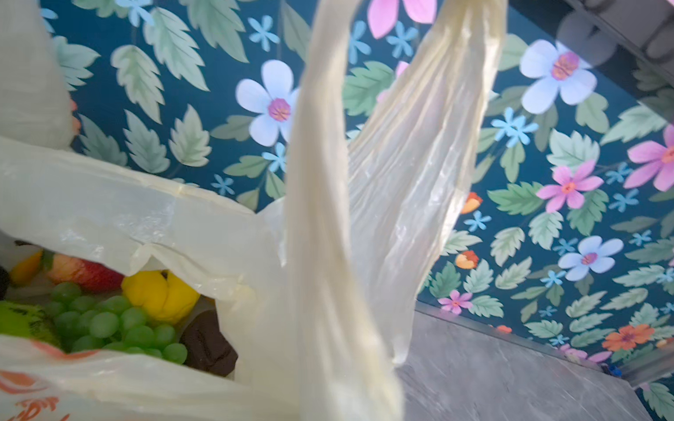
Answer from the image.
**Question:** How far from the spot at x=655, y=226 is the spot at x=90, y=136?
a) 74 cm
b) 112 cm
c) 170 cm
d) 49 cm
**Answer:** a

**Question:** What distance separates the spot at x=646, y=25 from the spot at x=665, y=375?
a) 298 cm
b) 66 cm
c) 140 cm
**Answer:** b

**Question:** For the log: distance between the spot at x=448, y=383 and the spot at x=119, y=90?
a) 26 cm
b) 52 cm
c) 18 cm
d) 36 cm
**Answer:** b

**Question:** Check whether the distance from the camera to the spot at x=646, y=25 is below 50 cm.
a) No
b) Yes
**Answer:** b

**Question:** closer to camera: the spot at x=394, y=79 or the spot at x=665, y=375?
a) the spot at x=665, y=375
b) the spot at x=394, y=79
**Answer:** b

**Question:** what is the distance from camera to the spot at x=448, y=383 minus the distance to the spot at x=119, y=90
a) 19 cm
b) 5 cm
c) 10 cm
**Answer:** b

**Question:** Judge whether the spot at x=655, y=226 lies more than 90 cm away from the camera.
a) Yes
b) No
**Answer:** b

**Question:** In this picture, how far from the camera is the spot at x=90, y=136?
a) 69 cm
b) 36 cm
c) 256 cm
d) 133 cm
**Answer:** b

